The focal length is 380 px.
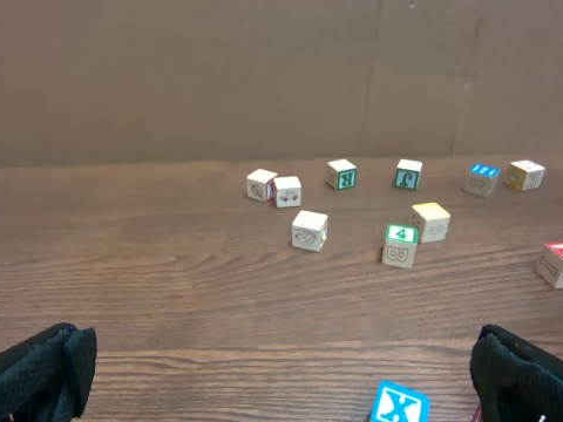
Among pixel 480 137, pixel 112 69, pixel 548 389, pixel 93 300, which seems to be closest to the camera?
pixel 548 389

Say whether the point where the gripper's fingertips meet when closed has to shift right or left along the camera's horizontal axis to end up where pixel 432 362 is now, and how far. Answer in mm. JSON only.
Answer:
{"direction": "right", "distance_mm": 116}

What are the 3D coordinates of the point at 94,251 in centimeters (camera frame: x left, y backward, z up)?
(20.2, -40.3, -4.4)

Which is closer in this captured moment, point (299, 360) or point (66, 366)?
point (66, 366)

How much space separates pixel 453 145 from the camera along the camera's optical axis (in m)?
0.630

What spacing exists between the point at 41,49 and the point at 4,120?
0.470 feet

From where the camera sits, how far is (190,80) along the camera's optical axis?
569 mm

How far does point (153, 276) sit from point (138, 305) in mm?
39

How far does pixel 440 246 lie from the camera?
0.411 m

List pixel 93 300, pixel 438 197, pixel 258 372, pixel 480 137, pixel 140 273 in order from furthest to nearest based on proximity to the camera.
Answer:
pixel 480 137, pixel 438 197, pixel 140 273, pixel 93 300, pixel 258 372

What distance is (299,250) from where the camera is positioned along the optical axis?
15.99 inches

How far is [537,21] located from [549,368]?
2.081ft

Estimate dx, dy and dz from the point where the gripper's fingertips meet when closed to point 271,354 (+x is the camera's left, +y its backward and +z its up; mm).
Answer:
(4, -196, -76)

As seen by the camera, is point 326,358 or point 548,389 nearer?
point 548,389

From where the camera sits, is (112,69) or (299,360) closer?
(299,360)

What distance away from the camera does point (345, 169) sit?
1.670 feet

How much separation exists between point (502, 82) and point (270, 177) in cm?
39.0

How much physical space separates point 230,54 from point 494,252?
428 mm

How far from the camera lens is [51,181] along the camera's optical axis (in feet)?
1.825

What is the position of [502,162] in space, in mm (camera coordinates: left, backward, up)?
(-344, -601, 76)

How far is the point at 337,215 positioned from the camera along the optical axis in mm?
466

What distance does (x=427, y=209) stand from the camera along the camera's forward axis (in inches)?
16.45

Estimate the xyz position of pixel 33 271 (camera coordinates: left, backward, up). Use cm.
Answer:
(25.1, -37.4, -6.1)

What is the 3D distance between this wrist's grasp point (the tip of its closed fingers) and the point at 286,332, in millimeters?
224

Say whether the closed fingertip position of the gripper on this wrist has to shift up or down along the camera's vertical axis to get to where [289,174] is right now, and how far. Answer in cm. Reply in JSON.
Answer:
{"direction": "up", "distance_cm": 8.9}

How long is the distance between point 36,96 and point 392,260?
1.903 ft

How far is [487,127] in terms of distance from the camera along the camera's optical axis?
614 millimetres
